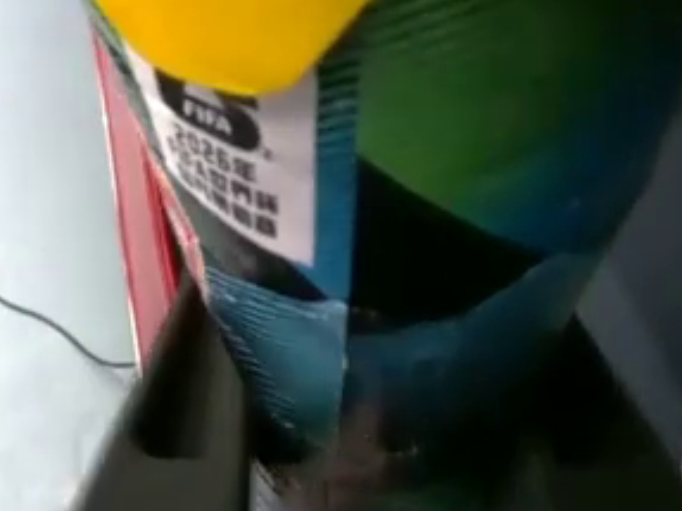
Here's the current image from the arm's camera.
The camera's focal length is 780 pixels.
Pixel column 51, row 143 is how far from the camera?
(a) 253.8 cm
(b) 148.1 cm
b
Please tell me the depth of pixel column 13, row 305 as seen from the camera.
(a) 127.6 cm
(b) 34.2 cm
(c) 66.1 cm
a
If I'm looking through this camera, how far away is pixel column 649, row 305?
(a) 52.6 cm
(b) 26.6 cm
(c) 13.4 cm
b
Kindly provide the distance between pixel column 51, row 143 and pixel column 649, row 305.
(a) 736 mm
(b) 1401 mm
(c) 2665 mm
b
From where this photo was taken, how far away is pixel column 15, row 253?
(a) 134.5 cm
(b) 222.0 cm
a
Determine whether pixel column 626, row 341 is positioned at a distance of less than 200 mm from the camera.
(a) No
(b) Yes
a
